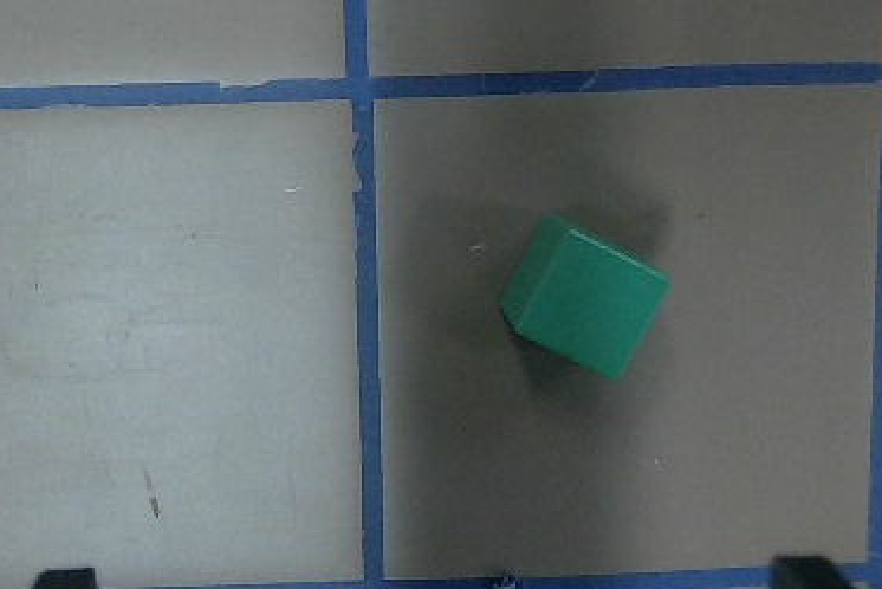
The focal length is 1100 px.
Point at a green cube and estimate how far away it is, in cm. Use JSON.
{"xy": [578, 296], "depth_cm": 45.2}
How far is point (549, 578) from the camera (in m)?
0.521
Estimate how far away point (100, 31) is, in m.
0.487
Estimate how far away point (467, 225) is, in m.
0.499
